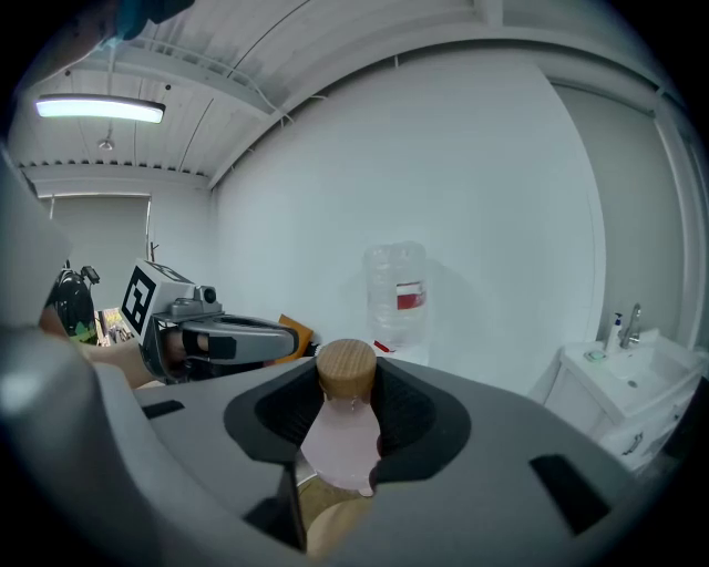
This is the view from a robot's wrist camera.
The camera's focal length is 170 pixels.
How far off is the wooden lid at x=345, y=369 from whoever took this picture in cm? No need to be exact.
9 centimetres
Find which of the surface at x=289, y=320 and the surface at x=343, y=230 lies farther from the camera.
the surface at x=289, y=320
How far do you reckon the wooden lid at x=345, y=369 is from the surface at x=311, y=222 in cm? No need to be exact.
123 centimetres
